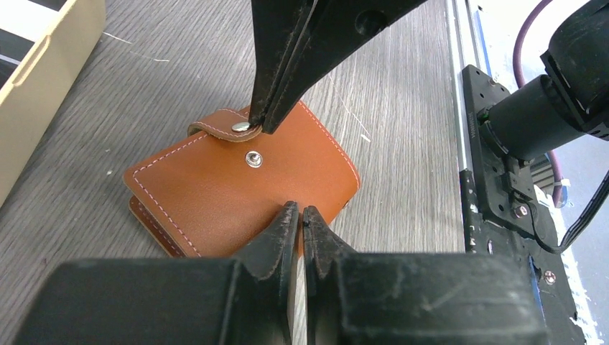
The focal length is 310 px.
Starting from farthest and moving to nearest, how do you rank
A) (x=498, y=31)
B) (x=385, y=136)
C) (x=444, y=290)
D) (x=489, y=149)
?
(x=498, y=31) → (x=489, y=149) → (x=385, y=136) → (x=444, y=290)

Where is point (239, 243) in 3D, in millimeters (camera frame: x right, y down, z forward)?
(-27, 29, 129)

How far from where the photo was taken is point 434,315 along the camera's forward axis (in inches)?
1.19

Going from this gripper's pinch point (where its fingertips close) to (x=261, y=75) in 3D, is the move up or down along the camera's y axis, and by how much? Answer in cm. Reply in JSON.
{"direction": "up", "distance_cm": 5.4}

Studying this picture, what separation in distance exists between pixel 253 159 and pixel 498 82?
1.207ft

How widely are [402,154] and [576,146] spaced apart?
0.347m

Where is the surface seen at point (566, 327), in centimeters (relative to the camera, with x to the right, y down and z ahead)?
(19.6, 11.4, 23.0)

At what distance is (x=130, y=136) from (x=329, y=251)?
0.398ft

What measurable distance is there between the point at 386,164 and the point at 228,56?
0.134m

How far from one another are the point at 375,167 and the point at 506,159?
0.489ft

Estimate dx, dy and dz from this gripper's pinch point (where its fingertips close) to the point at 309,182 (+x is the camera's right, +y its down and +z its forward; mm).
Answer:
(5, -13, 12)

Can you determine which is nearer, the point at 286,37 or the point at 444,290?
the point at 444,290

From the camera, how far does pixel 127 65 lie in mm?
169

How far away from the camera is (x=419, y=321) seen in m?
0.030

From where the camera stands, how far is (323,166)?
170 millimetres

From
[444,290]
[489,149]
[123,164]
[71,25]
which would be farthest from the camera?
[489,149]

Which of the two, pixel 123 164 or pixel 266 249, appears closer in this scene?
pixel 266 249

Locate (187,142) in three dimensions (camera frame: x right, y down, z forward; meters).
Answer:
(-0.051, -0.014, 0.135)

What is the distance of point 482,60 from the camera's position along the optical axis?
0.399 metres

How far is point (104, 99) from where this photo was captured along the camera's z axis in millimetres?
155

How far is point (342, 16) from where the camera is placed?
84 mm

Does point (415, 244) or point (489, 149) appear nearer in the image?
point (415, 244)

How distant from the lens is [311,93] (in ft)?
0.742

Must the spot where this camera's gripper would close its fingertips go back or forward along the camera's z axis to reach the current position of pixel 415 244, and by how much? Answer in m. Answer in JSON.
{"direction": "forward", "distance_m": 0.056}

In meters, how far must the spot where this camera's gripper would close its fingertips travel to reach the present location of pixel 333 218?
0.029

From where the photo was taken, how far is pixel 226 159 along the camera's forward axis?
14.0cm

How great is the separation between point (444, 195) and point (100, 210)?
22.8 centimetres
